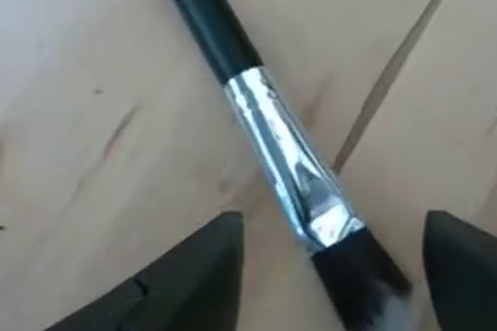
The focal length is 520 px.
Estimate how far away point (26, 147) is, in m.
0.139
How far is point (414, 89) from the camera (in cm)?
13.0
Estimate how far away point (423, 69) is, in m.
0.130
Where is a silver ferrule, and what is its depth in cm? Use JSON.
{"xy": [314, 204], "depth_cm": 11.9}
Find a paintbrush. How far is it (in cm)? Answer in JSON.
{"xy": [369, 288], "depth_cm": 11.6}
